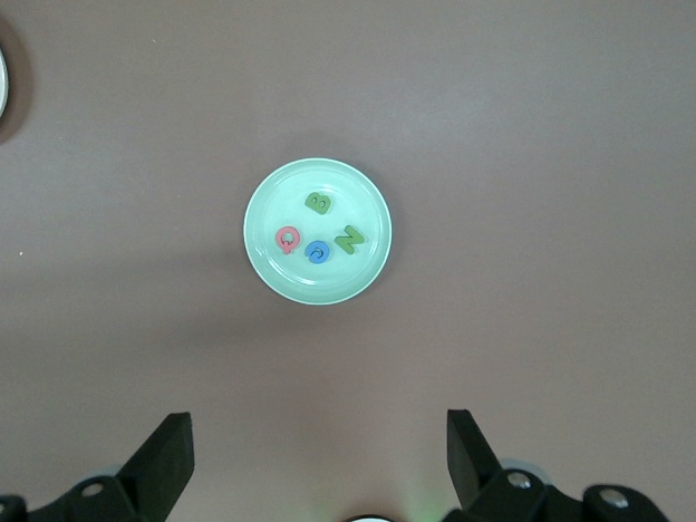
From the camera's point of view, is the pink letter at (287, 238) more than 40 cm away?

yes

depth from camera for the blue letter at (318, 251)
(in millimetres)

Looks like 601 mm.

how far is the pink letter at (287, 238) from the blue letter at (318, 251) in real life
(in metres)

~0.047 m

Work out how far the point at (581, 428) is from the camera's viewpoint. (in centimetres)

Depth: 65.5 cm.

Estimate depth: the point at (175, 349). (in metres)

0.642 m, roughly.

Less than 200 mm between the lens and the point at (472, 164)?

no

